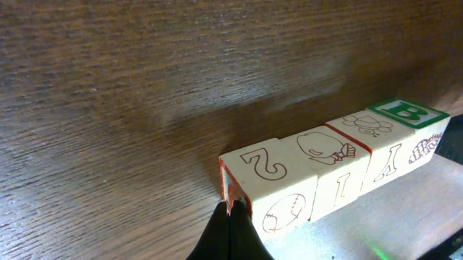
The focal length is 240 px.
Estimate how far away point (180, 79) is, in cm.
8.2
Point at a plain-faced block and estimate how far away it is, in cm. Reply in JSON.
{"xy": [378, 133], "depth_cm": 11.2}
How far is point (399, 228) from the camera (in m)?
0.272
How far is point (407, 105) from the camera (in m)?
0.133
